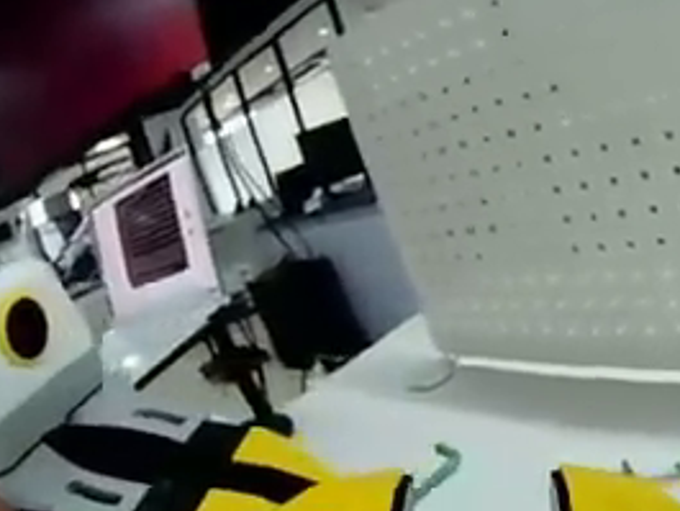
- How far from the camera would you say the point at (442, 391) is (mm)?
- about 546mm
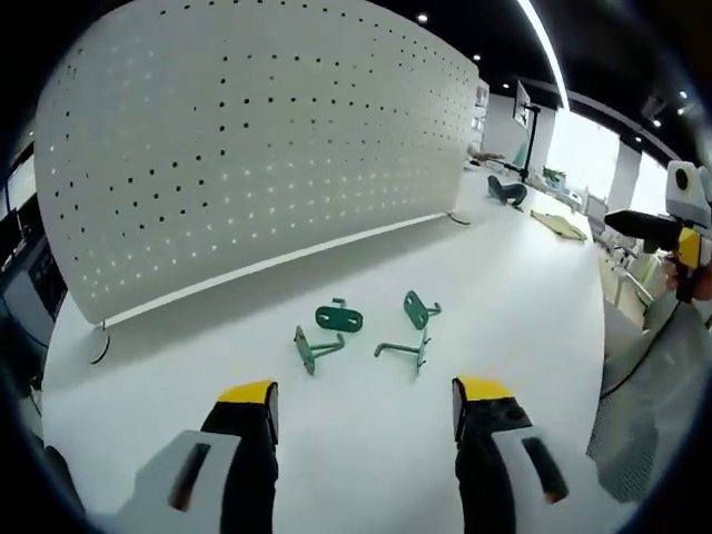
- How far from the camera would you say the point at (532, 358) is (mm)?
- about 196mm
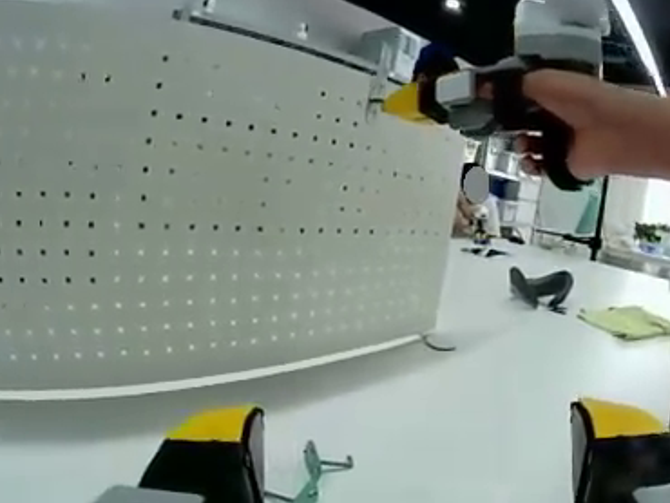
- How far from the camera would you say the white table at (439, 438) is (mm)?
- about 351mm
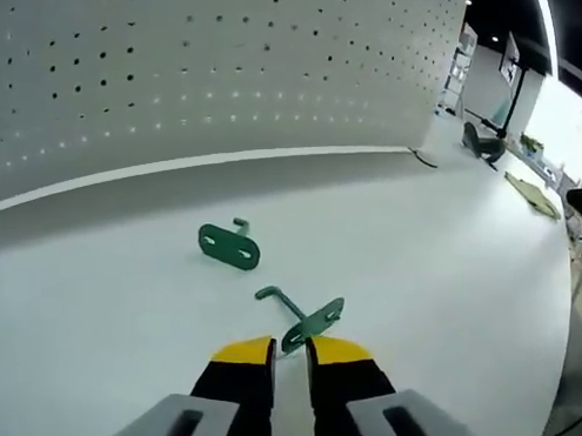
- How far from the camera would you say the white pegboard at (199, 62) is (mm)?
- about 182mm
